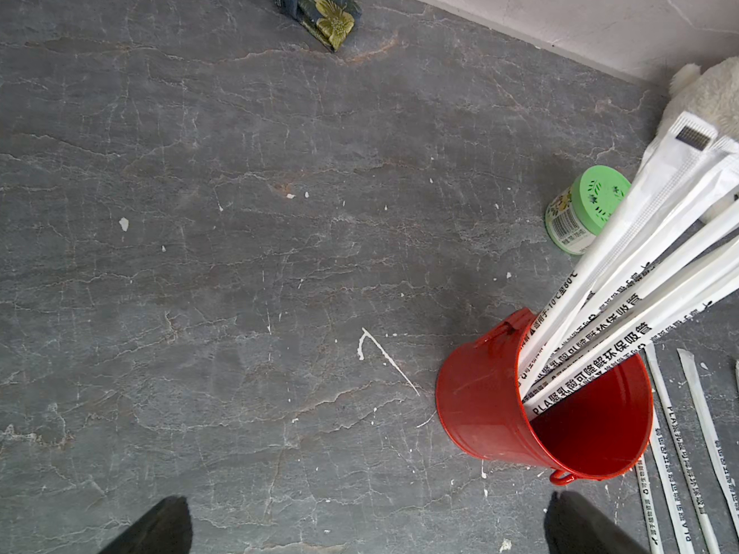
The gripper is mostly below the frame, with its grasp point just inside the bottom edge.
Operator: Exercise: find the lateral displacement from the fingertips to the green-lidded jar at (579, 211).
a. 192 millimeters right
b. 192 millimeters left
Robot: a
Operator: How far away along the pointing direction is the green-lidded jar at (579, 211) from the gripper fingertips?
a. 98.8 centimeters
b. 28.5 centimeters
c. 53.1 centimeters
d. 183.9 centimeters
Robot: b
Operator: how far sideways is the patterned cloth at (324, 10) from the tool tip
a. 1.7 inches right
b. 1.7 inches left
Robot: b
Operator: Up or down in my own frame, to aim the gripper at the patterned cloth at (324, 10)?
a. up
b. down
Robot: a
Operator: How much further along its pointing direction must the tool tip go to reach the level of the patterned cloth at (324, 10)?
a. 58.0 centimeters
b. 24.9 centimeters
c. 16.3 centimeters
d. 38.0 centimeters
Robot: d
